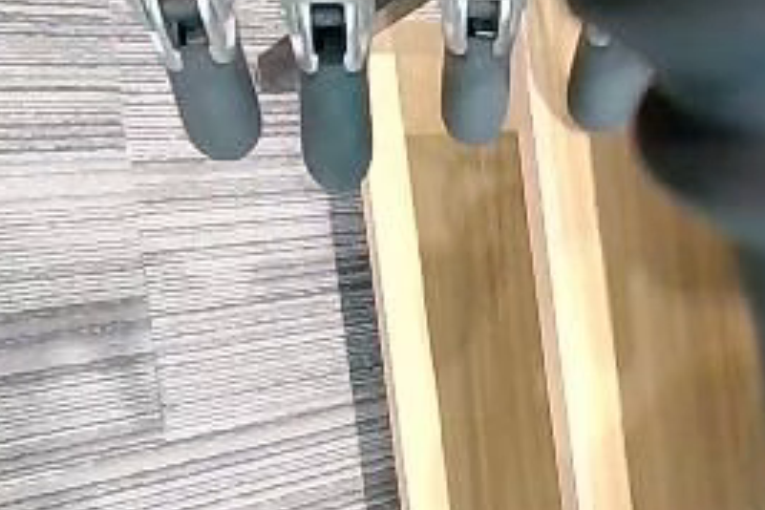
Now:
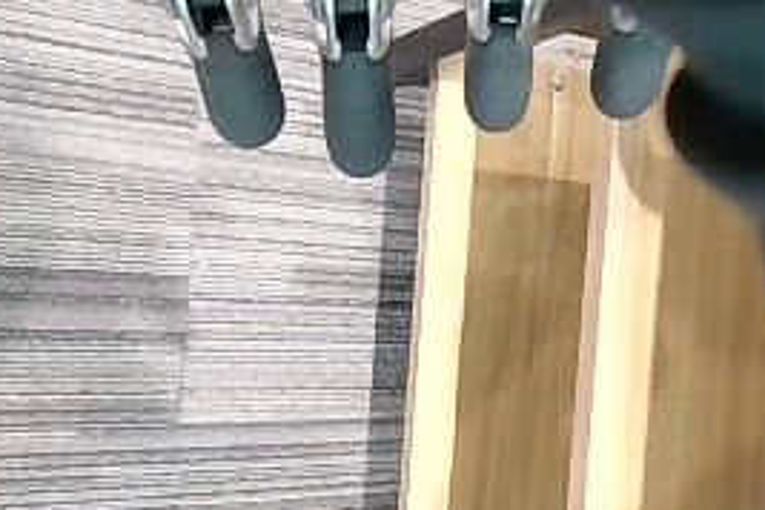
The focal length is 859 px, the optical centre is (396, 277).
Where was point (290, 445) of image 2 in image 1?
[281, 441]
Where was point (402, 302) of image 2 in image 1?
[362, 282]
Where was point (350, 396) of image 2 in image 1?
[330, 383]
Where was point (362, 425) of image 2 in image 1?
[348, 408]
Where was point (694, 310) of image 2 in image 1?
[634, 221]
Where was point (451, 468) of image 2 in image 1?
[439, 428]
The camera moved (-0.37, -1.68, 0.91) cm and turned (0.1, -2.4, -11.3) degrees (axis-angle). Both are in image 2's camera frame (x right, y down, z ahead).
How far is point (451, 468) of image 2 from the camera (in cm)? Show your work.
Match in image 1: (439, 428)
Lens distortion: small
Without the rotation = (439, 428) rotated by (-0.1, 2.4, 11.3) degrees = (444, 439)
Shift in y = 439 - 468 = -29 px
Pixels from centre = 439 - 277 = 162 px
Depth = (focal length * move down - pixels from centre * move ahead) / shift = (859 * (-1.68) - 162 * 0.91) / (-29) = (-1443.12 - 147.42) / (-29) = -1590.54 / (-29) = 54.8 cm
